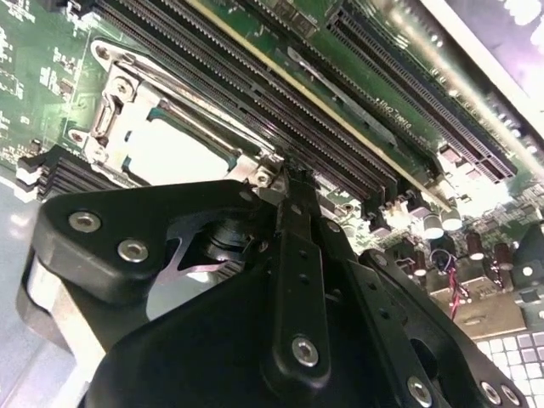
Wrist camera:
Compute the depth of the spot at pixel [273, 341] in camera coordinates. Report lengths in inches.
Estimated at 2.4 inches.
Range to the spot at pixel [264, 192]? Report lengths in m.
0.134 meters, roughly.
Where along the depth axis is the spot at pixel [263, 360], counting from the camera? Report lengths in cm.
Estimated at 6.2 centimeters.
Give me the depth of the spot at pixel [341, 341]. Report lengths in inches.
Estimated at 3.0 inches.
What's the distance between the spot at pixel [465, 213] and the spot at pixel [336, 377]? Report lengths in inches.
About 4.7 inches apart.
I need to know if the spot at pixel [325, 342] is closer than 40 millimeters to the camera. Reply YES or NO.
NO.
